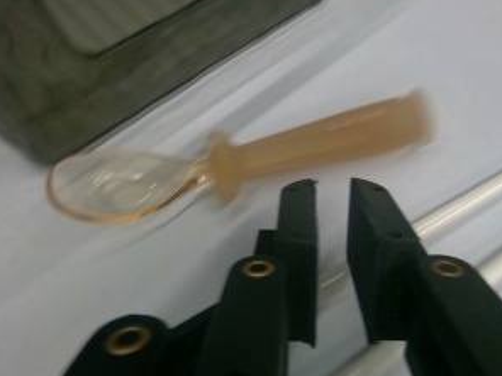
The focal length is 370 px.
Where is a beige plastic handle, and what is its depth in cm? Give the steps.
Position in the image: (384, 126)
Opposite edges: (210, 171), (425, 106)
Span in the image = √((425 - 210)² + (171 - 106)²) = 225 px
True span ≈ 7.9 cm
Distance = focal length · true span / span in the image = 370 · 7.9 / 225 = 13.0 cm
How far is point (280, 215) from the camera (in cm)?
8.4
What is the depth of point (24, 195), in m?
0.133
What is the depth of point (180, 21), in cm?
13.0
